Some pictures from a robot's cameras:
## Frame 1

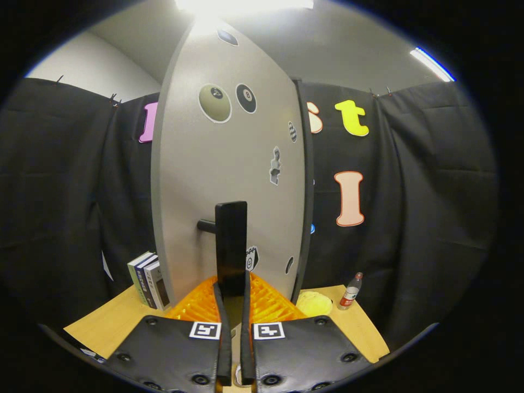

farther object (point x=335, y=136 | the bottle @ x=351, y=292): Point x=335, y=136
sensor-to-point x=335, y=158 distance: 31.6 in
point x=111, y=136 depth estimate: 28.2 in
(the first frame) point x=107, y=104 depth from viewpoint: 25.4 in
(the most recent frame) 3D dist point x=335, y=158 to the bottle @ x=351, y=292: 26.5 in
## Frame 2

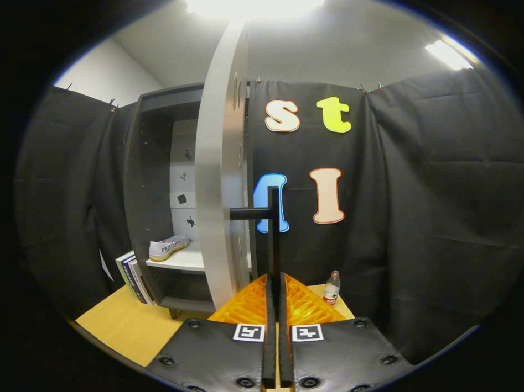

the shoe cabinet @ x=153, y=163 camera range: 22.3 in
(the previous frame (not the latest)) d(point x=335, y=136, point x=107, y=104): 53.8 in
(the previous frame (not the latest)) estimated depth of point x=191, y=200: 4.5 in
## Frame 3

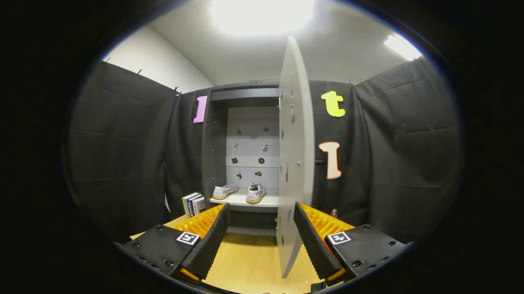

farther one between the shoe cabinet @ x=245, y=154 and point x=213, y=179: The shoe cabinet @ x=245, y=154
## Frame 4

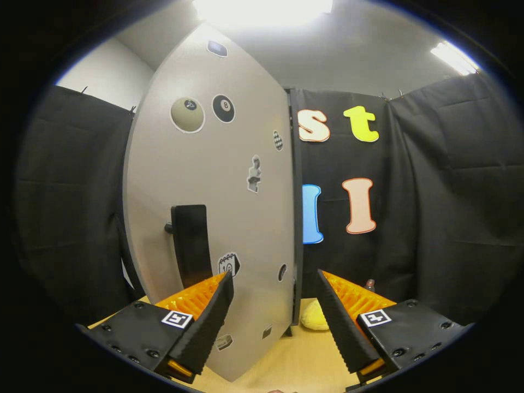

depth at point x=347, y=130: 30.6 in
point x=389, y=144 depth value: 28.5 in
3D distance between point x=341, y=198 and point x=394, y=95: 34.0 in
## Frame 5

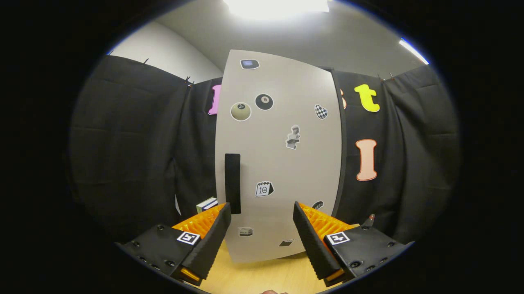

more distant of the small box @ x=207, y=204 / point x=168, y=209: Point x=168, y=209
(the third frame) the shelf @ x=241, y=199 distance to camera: 23.1 in
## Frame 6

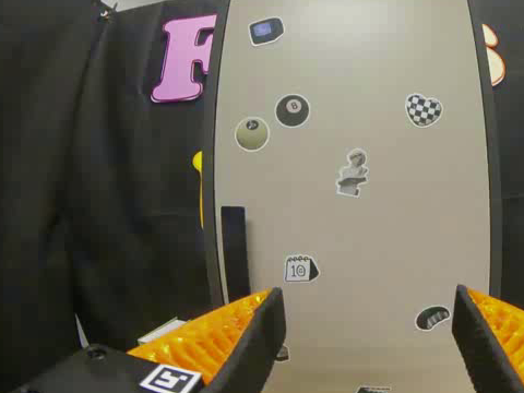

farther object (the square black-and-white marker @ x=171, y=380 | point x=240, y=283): Point x=240, y=283
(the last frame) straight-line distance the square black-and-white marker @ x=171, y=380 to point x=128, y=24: 53.3 in
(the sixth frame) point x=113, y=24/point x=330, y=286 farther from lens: Point x=113, y=24
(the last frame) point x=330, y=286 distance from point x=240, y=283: 4.4 in
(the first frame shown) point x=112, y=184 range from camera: 28.7 in
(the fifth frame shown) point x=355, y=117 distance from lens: 27.3 in
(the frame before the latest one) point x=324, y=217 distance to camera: 4.2 in
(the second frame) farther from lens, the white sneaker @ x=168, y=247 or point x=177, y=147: Point x=177, y=147
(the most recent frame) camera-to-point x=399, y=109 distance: 16.4 in
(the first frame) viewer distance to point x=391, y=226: 29.4 in
